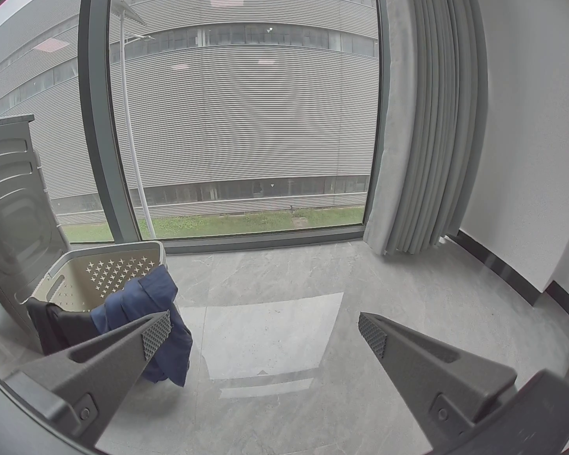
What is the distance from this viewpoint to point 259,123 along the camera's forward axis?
2.988ft

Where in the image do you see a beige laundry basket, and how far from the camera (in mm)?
[94, 276], 502 mm

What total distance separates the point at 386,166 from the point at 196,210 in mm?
1008

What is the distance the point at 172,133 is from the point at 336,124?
847 mm

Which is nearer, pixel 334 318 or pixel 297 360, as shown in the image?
pixel 297 360

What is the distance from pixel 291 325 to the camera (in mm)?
721

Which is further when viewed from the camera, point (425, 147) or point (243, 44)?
point (425, 147)

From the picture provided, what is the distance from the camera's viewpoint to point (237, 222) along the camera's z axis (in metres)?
1.138

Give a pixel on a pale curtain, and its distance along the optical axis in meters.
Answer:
(422, 108), 0.727 meters

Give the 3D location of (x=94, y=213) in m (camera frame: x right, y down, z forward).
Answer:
(-1.089, -0.062, 0.873)

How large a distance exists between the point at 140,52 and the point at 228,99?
0.504 metres

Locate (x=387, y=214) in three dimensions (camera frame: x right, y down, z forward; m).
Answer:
(0.515, -0.057, 0.973)

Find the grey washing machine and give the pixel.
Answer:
[1, 201]

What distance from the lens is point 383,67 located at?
2.814 ft

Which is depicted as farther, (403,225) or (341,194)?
(341,194)

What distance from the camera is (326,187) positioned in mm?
1159

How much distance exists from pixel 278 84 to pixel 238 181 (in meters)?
0.525

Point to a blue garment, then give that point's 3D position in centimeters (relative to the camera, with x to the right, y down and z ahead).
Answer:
[144, 304], at (-27.9, 16.2, 34.4)

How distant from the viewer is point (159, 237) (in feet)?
3.520

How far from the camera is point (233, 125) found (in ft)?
2.910

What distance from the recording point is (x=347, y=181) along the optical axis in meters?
1.170

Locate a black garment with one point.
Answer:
(59, 324)
